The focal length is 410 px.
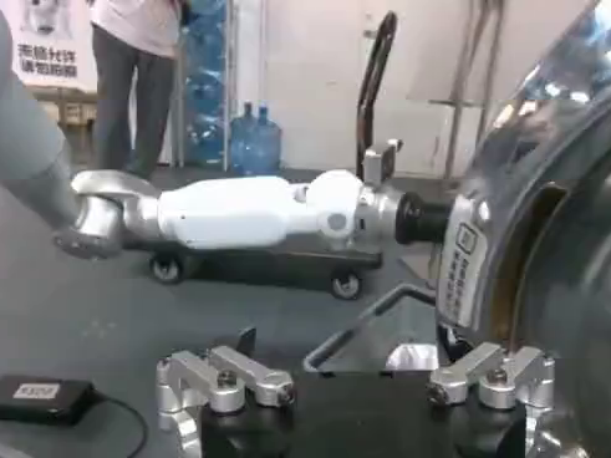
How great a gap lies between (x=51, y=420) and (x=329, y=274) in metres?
0.826

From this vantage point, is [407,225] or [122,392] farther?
[122,392]

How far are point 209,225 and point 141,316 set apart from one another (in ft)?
2.526

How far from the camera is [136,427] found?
839 mm

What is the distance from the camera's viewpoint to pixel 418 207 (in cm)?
52.8

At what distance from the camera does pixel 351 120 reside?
301.8 cm

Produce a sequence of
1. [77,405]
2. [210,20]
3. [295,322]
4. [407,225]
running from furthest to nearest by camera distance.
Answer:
[210,20], [295,322], [77,405], [407,225]

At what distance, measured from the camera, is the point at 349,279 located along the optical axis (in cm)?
131.3

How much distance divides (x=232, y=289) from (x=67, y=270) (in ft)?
1.922

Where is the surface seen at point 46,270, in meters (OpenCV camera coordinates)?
(-0.892, 0.144, 1.441)

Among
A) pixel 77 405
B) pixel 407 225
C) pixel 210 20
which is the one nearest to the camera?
pixel 407 225

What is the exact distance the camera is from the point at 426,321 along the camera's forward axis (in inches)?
38.03

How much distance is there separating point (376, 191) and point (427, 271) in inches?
45.51

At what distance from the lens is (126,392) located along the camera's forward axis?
3.058ft

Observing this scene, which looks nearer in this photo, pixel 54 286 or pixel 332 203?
pixel 332 203

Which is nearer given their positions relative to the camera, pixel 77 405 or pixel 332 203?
pixel 332 203

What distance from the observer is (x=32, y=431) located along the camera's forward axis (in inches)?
32.14

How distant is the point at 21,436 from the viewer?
0.805 metres

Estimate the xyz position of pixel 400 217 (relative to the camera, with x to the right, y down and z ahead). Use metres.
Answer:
(0.124, -0.015, 0.524)

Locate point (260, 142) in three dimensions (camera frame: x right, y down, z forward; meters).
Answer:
(-0.292, -0.572, 2.723)

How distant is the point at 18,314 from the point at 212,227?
94.1 centimetres

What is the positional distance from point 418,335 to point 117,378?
72.4 centimetres

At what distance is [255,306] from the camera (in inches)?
51.78
